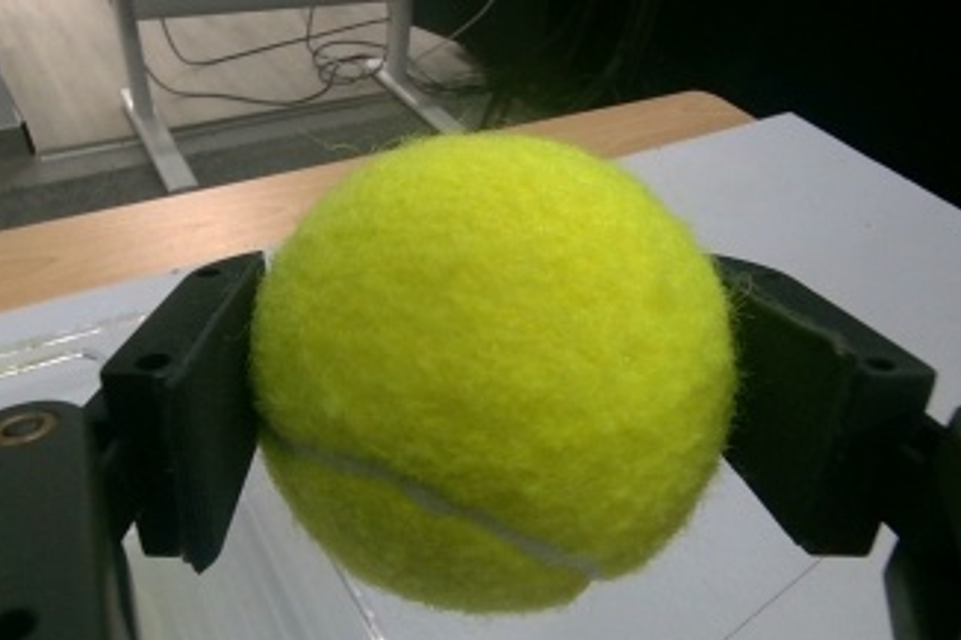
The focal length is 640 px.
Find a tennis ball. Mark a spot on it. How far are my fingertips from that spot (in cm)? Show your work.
Where the fingertips would meet: pixel (467, 326), depth ≈ 10.8 cm
Tennis ball: pixel (493, 367), depth ≈ 7.6 cm
Ahead = object depth - fingertip depth = 7.6 - 10.8 = -3.2 cm
Right of the fingertips ≈ 0.2 cm
Down from the fingertips ≈ 0.6 cm
Distance = √(ahead² + right² + down²) = √((-3.2)² + 0.2² + 0.6²) = 3.3 cm
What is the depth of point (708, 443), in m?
0.087
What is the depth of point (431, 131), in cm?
196.8
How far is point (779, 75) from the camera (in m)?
1.266
